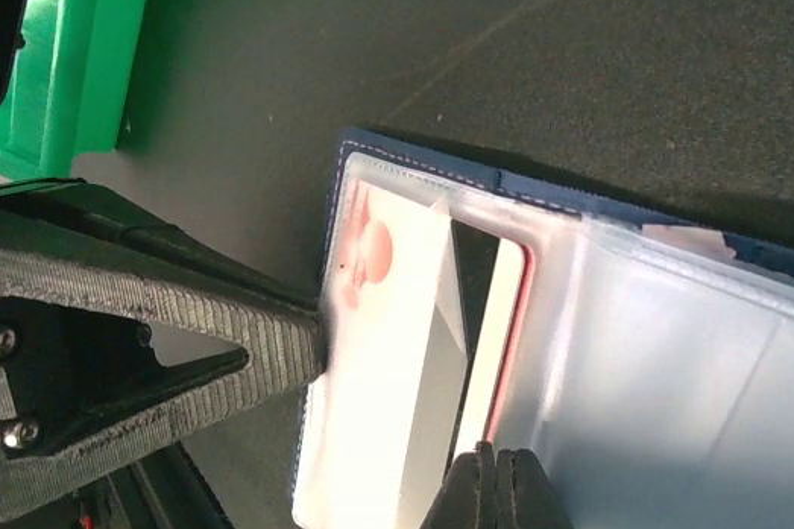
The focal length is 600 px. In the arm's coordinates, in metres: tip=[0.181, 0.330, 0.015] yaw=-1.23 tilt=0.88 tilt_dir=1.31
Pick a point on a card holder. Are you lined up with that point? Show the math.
Card holder: at (732, 418)
Spot straight below the gripper: (496, 483)
Gap right in the image ≈ 0.035 m
Gap up in the image ≈ 0.015 m
Image right, in the arm's axes = (cos(yaw), sin(yaw)) = (cos(-1.23), sin(-1.23)) = (0.334, -0.942)
Image up, in the arm's axes = (-sin(yaw), cos(yaw)) = (0.942, 0.334)
Move = gap right × image right + gap up × image up = 0.035 × (0.334, -0.942) + 0.015 × (0.942, 0.334) = (0.026, -0.028) m
Goal = tip + move = (0.181, 0.330) + (0.026, -0.028) = (0.207, 0.302) m
Distance to move = √(0.026² + (-0.028)²) = 0.038 m
Lined up (within 0.02 m)? 0.038 ≥ 0.02, so no
